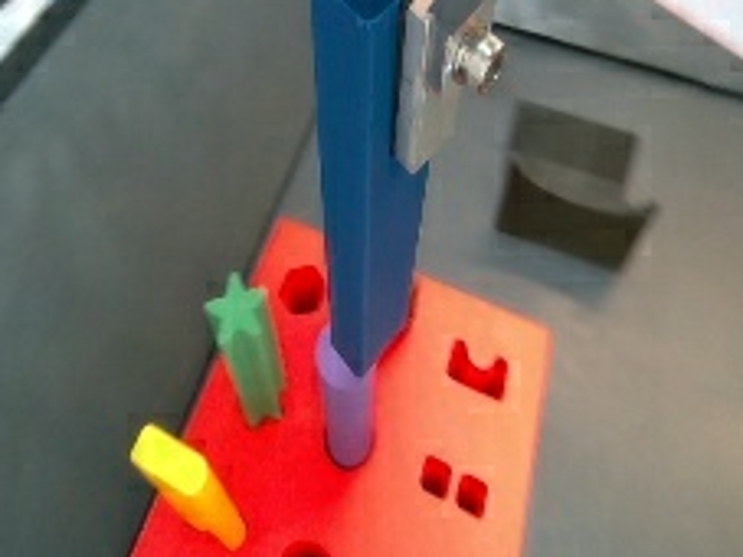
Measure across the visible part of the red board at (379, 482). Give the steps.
Real span ≈ 23.2 cm
Endpoints: (197, 405), (522, 543)
Apparent span = sqrt((522 - 197)^2 + (543 - 405)^2) = 353 px
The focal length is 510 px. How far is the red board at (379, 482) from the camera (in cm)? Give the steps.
Depth = focal length * real span / apparent span = 510 * 23.2 / 353 = 33.5 cm
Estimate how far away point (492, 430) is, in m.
0.358
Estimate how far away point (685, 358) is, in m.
0.434
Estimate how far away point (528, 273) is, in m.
0.475
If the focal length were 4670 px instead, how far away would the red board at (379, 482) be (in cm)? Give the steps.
Depth = focal length * real span / apparent span = 4670 * 23.2 / 353 = 306.9 cm
